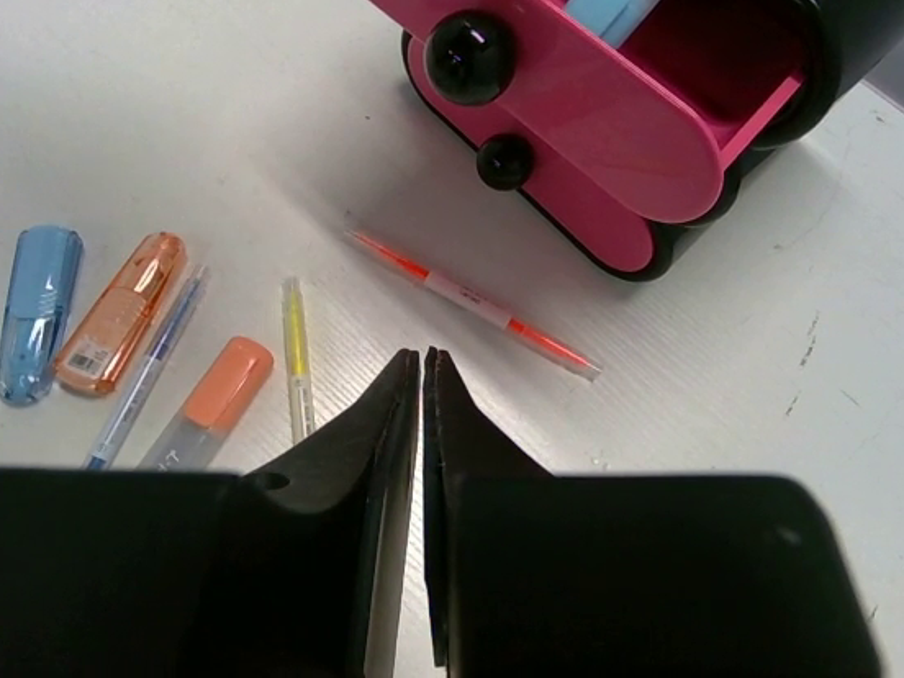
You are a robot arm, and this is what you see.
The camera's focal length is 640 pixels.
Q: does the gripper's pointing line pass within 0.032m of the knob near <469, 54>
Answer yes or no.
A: yes
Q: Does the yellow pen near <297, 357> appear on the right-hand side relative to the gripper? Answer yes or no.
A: no
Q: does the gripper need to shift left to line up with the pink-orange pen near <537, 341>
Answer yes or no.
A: no
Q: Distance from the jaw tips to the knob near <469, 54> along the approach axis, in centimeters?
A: 10.5cm along the approach axis.
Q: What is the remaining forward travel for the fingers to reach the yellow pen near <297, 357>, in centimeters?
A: That'd be 8.8cm.
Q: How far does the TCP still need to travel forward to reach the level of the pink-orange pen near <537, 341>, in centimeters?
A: Approximately 11.0cm.
